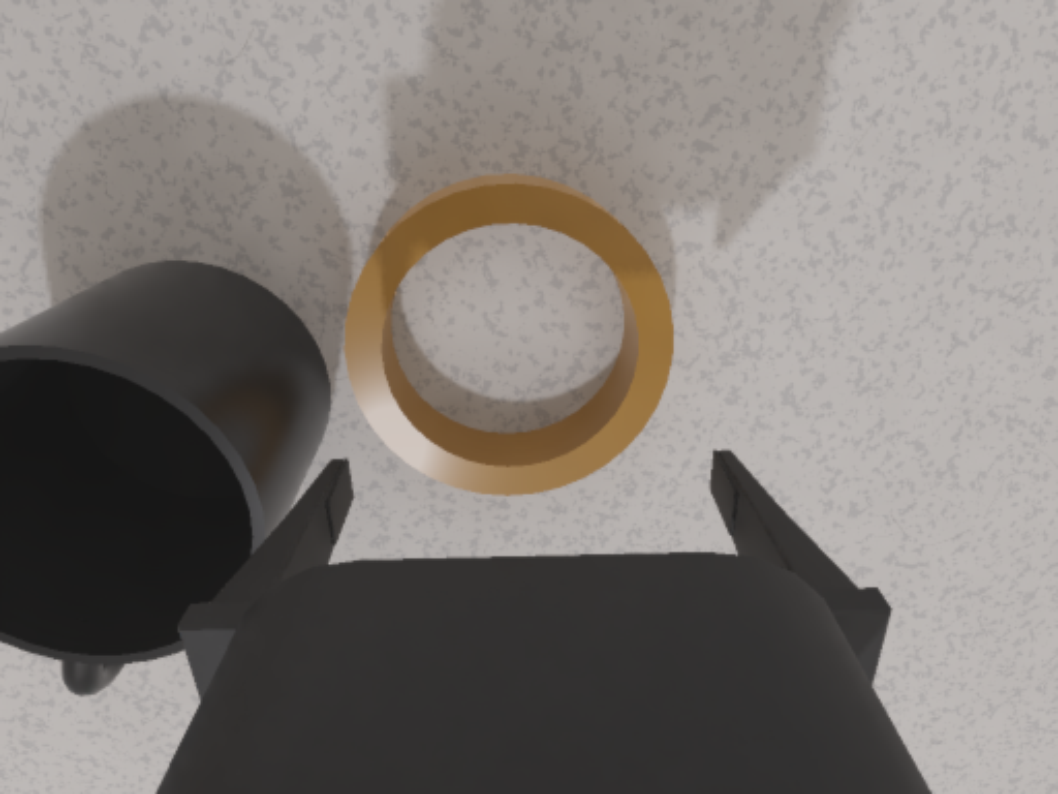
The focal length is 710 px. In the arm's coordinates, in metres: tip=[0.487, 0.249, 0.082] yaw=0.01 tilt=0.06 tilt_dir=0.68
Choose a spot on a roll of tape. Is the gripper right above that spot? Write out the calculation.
Roll of tape: pixel (538, 447)
Going straight down, the gripper lands at: (517, 363)
Error right in the image: about 0.006 m
Error up in the image: about -0.025 m
Image right, in the arm's axes = (cos(yaw), sin(yaw)) = (cos(0.01), sin(0.01)) = (1.000, 0.010)
Image up, in the arm's axes = (-sin(yaw), cos(yaw)) = (-0.010, 1.000)
Move = error right * image right + error up * image up = 0.006 * (1.000, 0.010) + (-0.025) * (-0.010, 1.000) = (0.006, -0.025) m
New position = tip + move = (0.487, 0.249) + (0.006, -0.025) = (0.493, 0.224) m
Length of the move = sqrt(0.006^2 + (-0.025)^2) = 0.026 m
Lined up (within 0.02 m)? 0.026 >= 0.02, so no
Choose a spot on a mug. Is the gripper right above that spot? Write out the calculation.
Mug: pixel (137, 468)
Going straight down, the gripper lands at: (517, 363)
Error right in the image: about -0.129 m
Error up in the image: about -0.031 m
Image right, in the arm's axes = (cos(yaw), sin(yaw)) = (cos(0.01), sin(0.01)) = (1.000, 0.010)
Image up, in the arm's axes = (-sin(yaw), cos(yaw)) = (-0.010, 1.000)
Move = error right * image right + error up * image up = -0.129 * (1.000, 0.010) + (-0.031) * (-0.010, 1.000) = (-0.129, -0.032) m
New position = tip + move = (0.487, 0.249) + (-0.129, -0.032) = (0.358, 0.217) m
Length of the move = sqrt((-0.129)^2 + (-0.032)^2) = 0.133 m
Lined up (within 0.02 m)? 0.133 >= 0.02, so no
